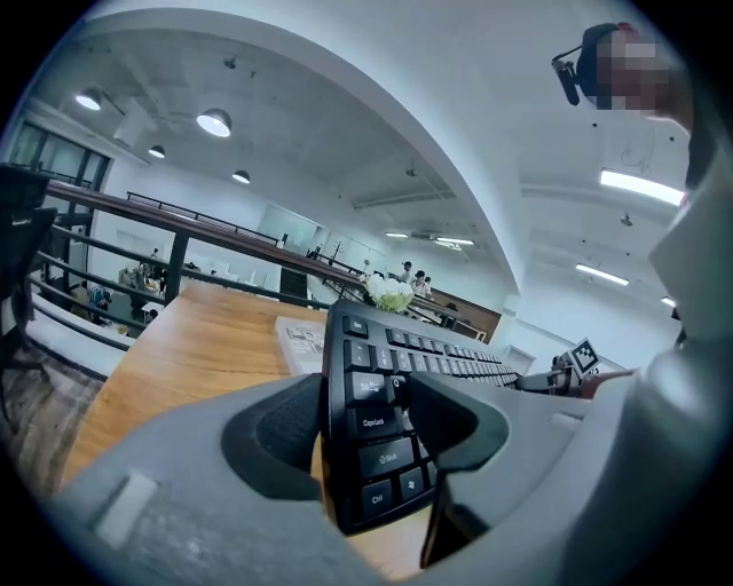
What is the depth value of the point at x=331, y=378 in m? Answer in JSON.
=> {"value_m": 0.09}
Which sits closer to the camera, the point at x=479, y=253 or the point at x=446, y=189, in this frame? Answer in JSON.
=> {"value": "point at x=446, y=189"}
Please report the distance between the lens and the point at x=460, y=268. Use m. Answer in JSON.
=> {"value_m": 5.35}
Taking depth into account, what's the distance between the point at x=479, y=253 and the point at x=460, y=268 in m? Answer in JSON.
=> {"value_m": 0.77}
